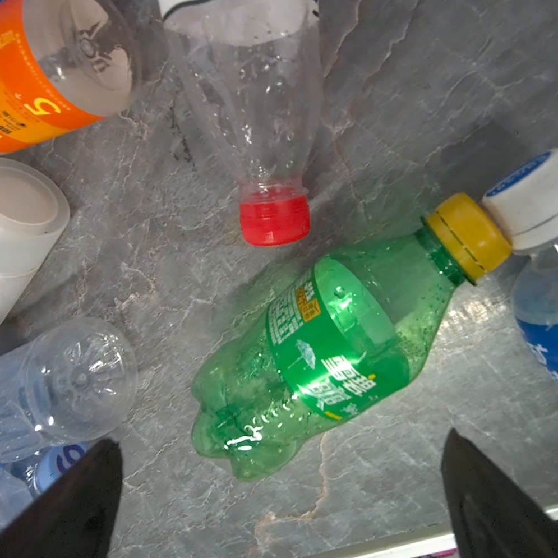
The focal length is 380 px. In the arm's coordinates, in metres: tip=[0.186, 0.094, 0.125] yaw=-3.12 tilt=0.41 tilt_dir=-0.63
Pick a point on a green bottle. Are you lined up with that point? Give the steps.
Green bottle: pixel (334, 347)
Going straight down, the gripper lands at: (324, 353)
Offset right in the picture ≈ 0.004 m
Offset up in the picture ≈ 0.002 m
Picture right, in the arm's axes = (cos(yaw), sin(yaw)) = (cos(-3.12), sin(-3.12)) = (-1.000, -0.022)
Picture up, in the arm's axes = (-sin(yaw), cos(yaw)) = (0.022, -1.000)
Move = offset right * picture right + offset up * picture up = 0.004 * (-1.000, -0.022) + 0.002 * (0.022, -1.000) = (-0.004, -0.002) m
Target = tip + move = (0.186, 0.094) + (-0.004, -0.002) = (0.182, 0.092) m
Length of the move = sqrt((-0.004)^2 + (-0.002)^2) = 0.004 m
Lined up (within 0.02 m)? 0.004 < 0.02, so yes
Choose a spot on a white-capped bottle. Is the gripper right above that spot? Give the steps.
White-capped bottle: pixel (1, 219)
Going straight down, the gripper lands at: (324, 353)
Offset right in the picture ≈ -0.179 m
Offset up in the picture ≈ 0.037 m
Picture right, in the arm's axes = (cos(yaw), sin(yaw)) = (cos(-3.12), sin(-3.12)) = (-1.000, -0.022)
Picture up, in the arm's axes = (-sin(yaw), cos(yaw)) = (0.022, -1.000)
Move = offset right * picture right + offset up * picture up = -0.179 * (-1.000, -0.022) + 0.037 * (0.022, -1.000) = (0.180, -0.033) m
Target = tip + move = (0.186, 0.094) + (0.180, -0.033) = (0.366, 0.061) m
Length of the move = sqrt(0.180^2 + (-0.033)^2) = 0.183 m
Lined up (within 0.02 m)? 0.183 >= 0.02, so no
